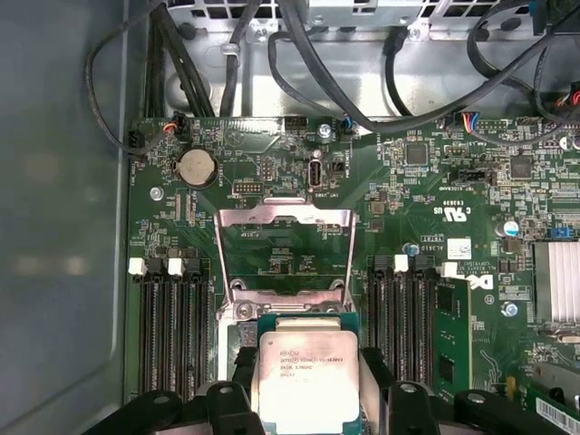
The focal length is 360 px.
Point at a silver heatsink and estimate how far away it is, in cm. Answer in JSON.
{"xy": [556, 257], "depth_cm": 18.5}
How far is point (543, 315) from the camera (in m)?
0.188
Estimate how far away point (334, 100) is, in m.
0.166
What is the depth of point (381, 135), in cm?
20.2
